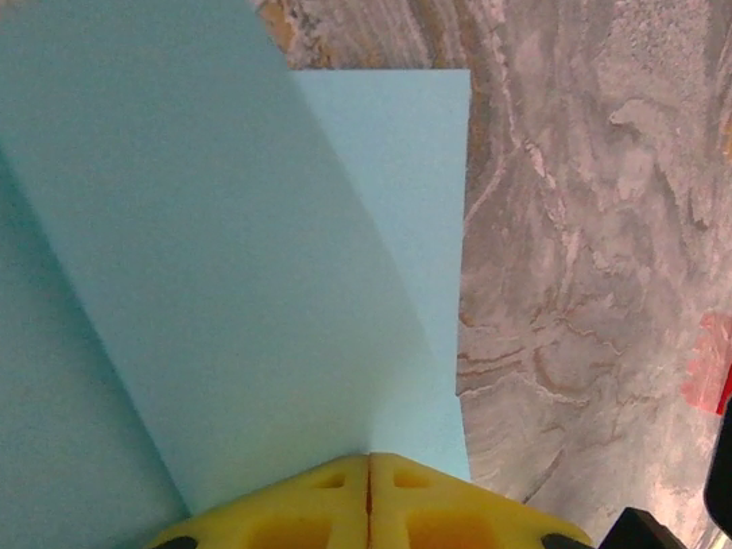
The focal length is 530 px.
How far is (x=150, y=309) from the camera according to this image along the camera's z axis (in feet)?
0.198

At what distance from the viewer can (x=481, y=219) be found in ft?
0.337

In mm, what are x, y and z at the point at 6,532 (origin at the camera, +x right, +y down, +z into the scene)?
(-38, 27, 55)

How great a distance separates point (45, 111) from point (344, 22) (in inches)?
1.52

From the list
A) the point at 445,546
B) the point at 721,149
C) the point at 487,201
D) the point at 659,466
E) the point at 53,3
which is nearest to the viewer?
the point at 53,3

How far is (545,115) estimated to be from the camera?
4.31 inches

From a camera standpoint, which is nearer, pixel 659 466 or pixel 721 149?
pixel 721 149

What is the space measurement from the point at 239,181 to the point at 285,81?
0.044ft

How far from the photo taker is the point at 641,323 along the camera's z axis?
0.186m

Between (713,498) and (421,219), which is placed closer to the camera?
(421,219)

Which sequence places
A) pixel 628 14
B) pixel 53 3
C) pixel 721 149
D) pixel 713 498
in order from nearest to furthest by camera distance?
pixel 53 3
pixel 628 14
pixel 713 498
pixel 721 149

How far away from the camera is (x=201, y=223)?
0.062 m

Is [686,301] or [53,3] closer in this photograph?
[53,3]

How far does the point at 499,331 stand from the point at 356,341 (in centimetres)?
4.5

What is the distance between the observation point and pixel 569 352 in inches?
5.82

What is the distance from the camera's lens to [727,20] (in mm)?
173

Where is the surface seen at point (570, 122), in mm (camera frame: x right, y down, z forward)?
(45, -34, 118)

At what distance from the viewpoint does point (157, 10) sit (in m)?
0.053

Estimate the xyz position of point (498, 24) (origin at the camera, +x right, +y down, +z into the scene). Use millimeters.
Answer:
(23, -43, 92)

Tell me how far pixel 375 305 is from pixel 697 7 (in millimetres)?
142

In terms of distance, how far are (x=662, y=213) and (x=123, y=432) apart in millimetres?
174

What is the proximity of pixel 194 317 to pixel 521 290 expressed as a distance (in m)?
0.079

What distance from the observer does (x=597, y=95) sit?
0.405ft
